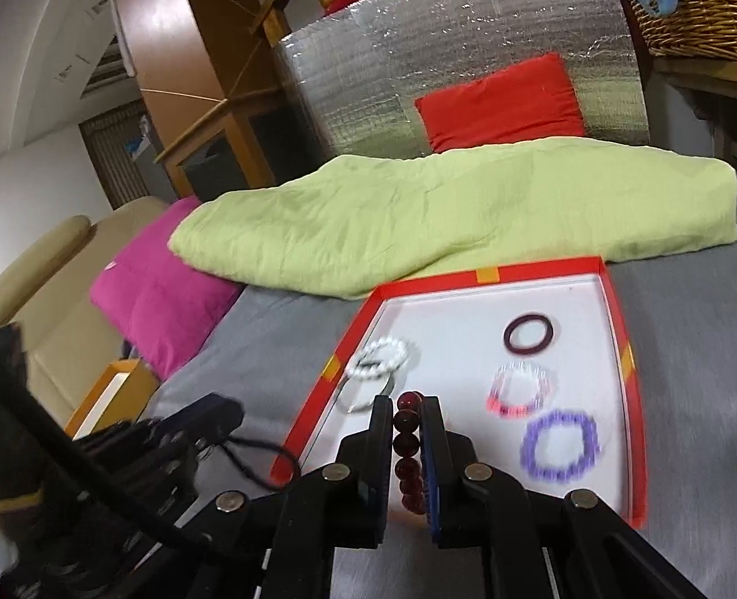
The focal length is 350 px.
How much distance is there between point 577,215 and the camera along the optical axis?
0.335 metres

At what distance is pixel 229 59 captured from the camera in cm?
81.8

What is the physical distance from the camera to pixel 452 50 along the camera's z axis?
72.2cm

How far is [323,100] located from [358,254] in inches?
29.40

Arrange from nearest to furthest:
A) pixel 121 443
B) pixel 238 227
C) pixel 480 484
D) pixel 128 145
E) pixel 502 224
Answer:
1. pixel 480 484
2. pixel 121 443
3. pixel 502 224
4. pixel 238 227
5. pixel 128 145

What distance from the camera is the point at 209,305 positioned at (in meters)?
0.601

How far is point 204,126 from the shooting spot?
0.881 m

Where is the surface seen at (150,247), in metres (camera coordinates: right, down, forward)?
(-0.488, -0.118, 0.650)

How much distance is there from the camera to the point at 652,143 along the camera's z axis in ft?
2.062

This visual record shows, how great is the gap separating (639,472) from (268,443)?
1.062ft

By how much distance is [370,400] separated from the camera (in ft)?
1.016

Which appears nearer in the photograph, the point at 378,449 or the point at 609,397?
the point at 378,449

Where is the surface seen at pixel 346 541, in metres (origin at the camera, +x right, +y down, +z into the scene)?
(-0.006, 0.055, 0.065)

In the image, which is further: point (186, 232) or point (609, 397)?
point (186, 232)

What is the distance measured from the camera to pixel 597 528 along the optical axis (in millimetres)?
47

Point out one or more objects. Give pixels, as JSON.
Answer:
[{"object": "white bead bracelet", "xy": [382, 358]}, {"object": "purple bracelet", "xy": [562, 444]}, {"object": "dark ring bangle", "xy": [528, 334]}, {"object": "pink-clear bracelet", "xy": [520, 389]}, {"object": "dark red bead bracelet", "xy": [409, 452]}]

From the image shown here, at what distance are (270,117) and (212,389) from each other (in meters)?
0.876

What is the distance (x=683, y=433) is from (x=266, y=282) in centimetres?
54.8
